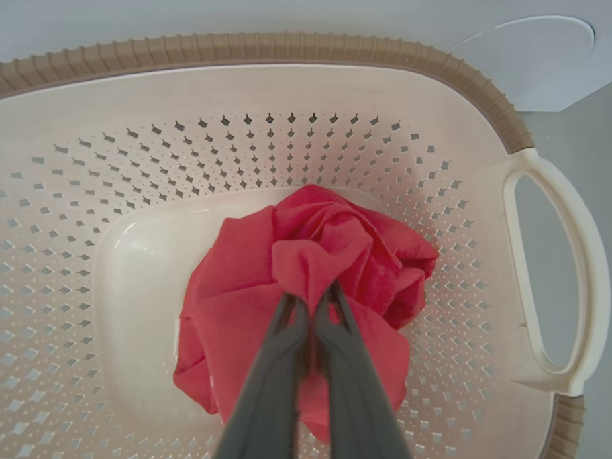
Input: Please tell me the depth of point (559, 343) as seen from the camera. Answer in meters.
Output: 0.279 meters
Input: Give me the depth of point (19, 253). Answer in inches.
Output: 7.4 inches
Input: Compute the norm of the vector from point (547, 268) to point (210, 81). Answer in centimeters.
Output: 31.6 centimeters
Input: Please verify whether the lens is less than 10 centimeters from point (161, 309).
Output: nope
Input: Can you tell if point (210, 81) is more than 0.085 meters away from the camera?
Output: yep
